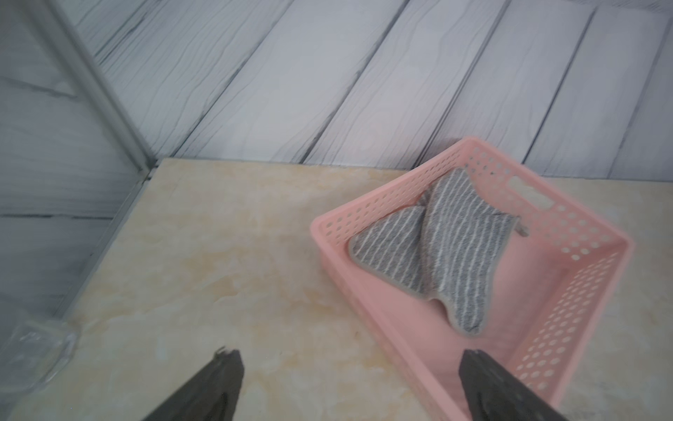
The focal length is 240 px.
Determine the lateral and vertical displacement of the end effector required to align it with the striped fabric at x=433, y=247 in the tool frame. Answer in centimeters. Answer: right 12.2 centimetres, then down 8.6 centimetres
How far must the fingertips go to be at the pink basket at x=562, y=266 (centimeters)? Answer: 41.8 centimetres
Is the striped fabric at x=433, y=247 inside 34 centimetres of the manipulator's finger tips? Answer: yep
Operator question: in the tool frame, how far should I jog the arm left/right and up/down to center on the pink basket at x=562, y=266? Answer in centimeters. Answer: right 33.1 centimetres, then down 13.4 centimetres
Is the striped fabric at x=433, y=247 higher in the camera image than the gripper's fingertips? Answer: yep
